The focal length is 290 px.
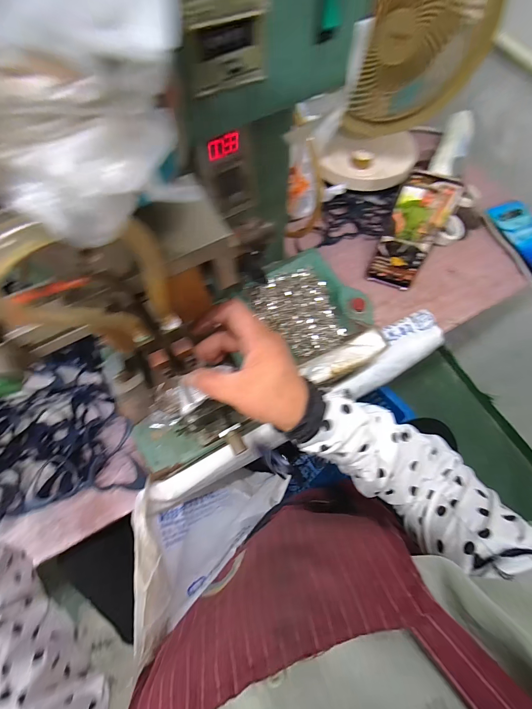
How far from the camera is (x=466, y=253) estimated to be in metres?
0.520

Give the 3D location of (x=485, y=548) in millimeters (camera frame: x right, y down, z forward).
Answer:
(160, 142, 215)

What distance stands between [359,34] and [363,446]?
11.46 inches

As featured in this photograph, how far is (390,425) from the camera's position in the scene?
0.893 ft

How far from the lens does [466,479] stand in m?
0.278

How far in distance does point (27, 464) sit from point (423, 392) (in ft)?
4.554

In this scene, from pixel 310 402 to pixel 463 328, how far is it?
109.6 cm

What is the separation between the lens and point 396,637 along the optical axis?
185mm

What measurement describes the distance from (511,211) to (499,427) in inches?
38.00

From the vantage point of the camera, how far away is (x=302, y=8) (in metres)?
0.160

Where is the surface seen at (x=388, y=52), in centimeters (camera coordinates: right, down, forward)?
(16.0, -39.5, 38.4)

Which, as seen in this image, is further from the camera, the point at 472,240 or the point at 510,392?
the point at 510,392

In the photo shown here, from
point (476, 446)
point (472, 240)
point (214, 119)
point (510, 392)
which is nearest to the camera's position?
point (214, 119)

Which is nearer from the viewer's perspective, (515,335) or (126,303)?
(126,303)

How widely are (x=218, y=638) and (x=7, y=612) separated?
0.641 feet

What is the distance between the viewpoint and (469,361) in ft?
3.723

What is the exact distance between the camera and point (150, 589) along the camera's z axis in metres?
0.333

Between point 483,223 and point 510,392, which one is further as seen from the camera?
point 510,392

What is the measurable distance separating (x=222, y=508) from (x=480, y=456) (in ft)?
4.059

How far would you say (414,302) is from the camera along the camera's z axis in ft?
1.652

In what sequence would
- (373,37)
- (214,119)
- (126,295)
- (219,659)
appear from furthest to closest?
(373,37) > (219,659) > (214,119) > (126,295)

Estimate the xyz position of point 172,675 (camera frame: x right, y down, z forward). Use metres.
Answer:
(-0.067, 0.231, 0.212)

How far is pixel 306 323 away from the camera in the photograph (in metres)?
0.421
